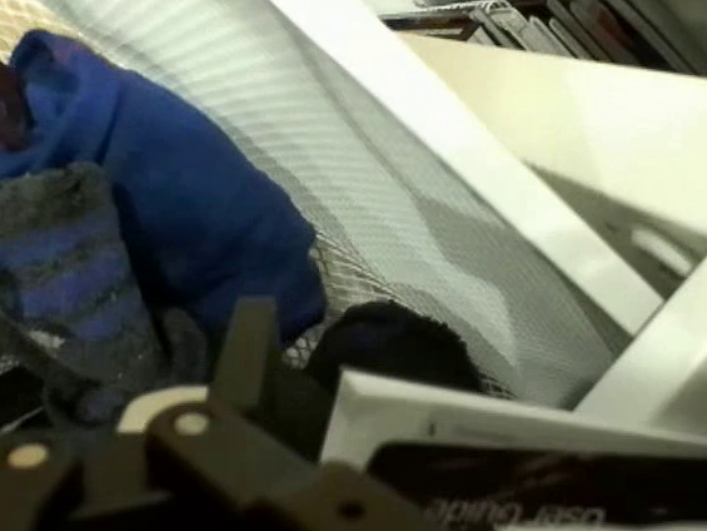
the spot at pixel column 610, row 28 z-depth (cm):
74.6
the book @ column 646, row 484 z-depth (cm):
16.6
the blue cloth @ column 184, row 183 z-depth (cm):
26.5
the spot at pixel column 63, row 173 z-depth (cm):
22.9
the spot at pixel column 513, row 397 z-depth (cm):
34.7
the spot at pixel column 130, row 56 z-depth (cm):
29.2
